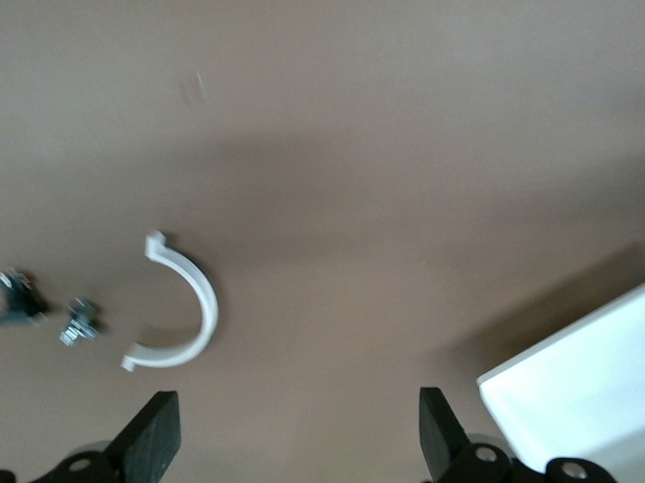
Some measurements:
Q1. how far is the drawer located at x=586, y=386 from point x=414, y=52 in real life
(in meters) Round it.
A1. Best guess: 0.44 meters.

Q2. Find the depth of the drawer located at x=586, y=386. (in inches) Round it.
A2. Close to 19 inches.

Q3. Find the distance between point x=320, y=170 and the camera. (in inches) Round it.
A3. 17 inches.

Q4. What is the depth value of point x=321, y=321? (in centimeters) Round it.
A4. 51 centimeters, roughly.

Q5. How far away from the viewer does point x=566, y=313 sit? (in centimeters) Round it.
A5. About 49 centimeters.

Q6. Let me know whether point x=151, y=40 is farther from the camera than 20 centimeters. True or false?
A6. true

